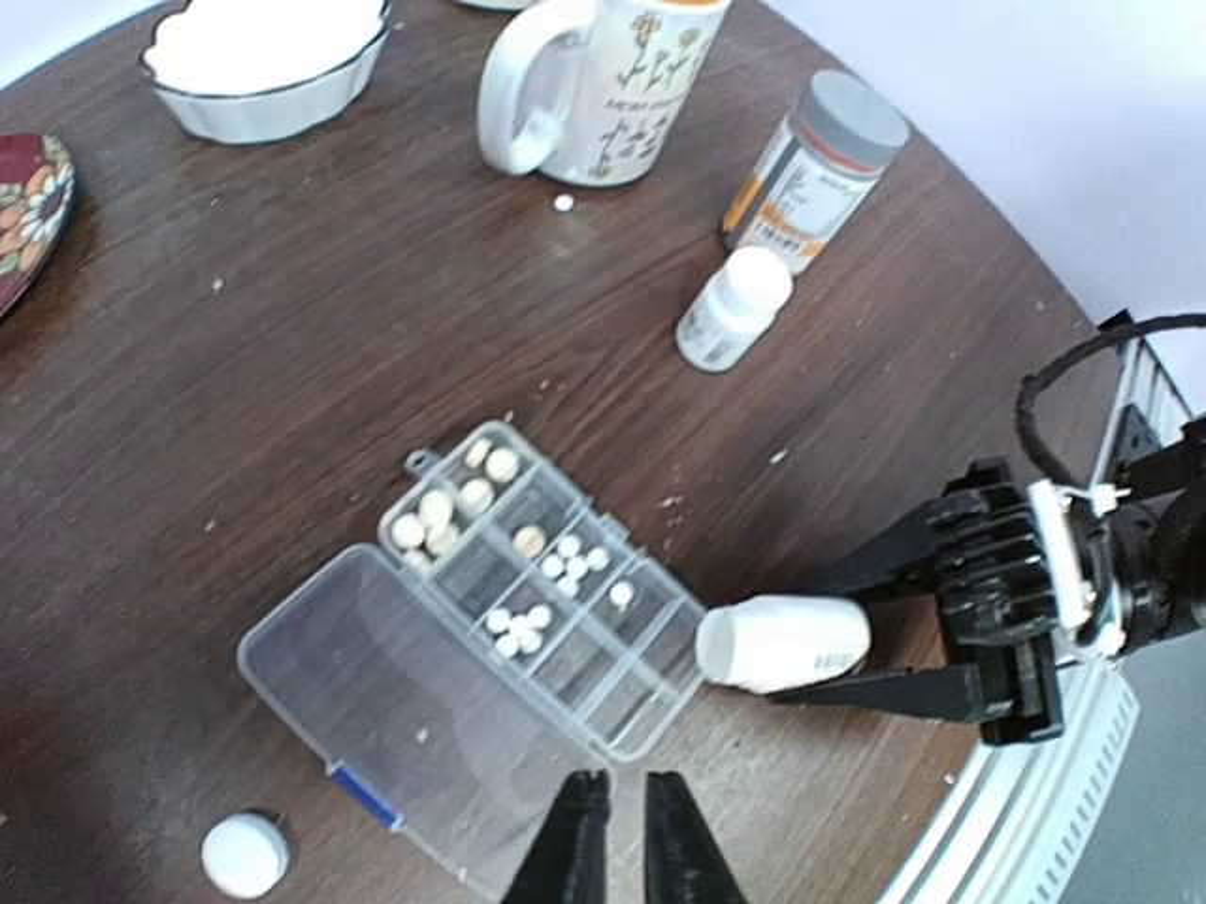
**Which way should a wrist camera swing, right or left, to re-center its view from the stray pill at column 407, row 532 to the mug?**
Right

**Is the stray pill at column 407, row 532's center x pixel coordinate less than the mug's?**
Yes

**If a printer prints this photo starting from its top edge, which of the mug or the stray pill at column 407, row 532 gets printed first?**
The mug

